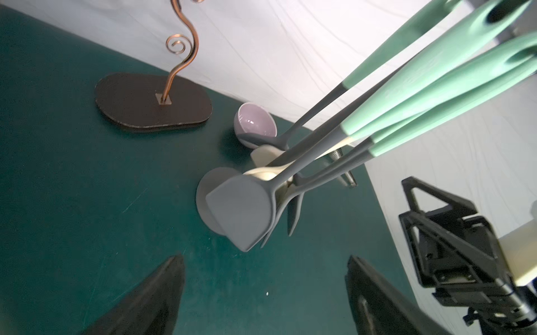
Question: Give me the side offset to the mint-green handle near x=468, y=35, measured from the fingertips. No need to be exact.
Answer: right by 11 centimetres

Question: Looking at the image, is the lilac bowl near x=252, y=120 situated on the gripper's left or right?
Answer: left

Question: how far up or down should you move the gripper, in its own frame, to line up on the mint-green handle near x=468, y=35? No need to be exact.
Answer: up by 10 centimetres

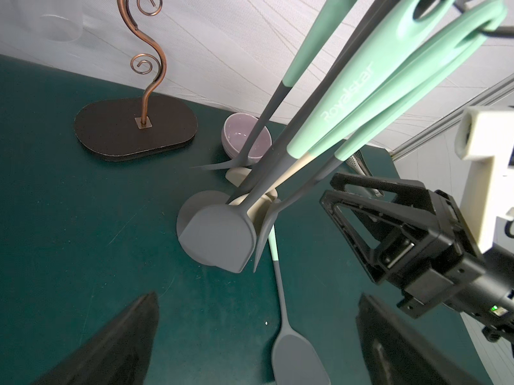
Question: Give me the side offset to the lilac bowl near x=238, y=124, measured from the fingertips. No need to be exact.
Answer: left by 4 centimetres

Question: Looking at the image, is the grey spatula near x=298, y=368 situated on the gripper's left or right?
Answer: right

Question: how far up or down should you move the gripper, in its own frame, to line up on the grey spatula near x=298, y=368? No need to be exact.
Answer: down by 32 centimetres

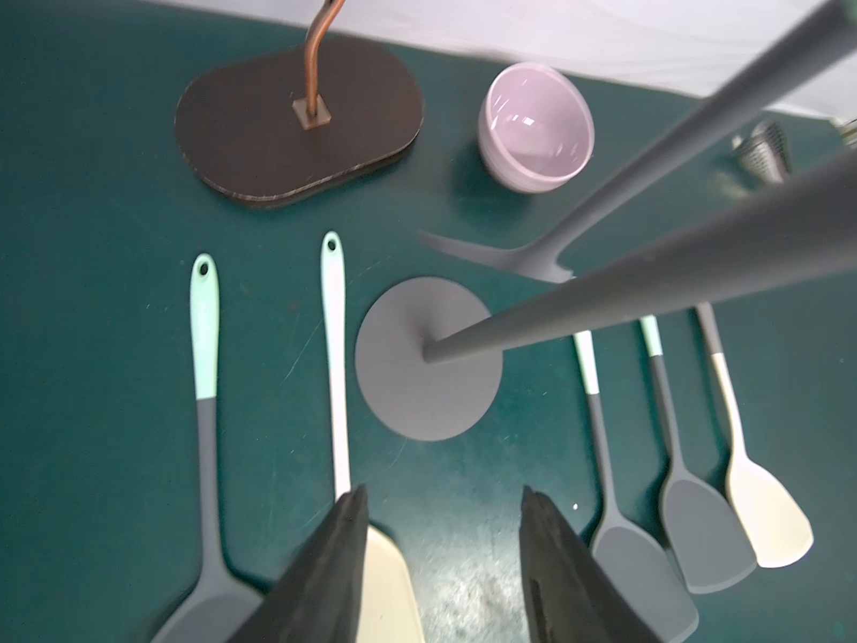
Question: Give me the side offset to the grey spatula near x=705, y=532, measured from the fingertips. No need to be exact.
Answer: right by 26 centimetres

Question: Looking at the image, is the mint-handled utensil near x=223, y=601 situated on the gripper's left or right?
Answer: left

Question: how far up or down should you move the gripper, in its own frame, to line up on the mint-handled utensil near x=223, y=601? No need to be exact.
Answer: down by 20 centimetres

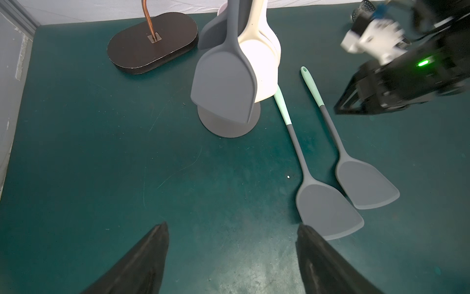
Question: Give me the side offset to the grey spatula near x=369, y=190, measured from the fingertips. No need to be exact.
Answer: right by 25 centimetres

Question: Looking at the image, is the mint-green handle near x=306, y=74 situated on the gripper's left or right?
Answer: right

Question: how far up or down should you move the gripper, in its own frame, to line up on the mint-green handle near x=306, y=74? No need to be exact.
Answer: up by 5 centimetres

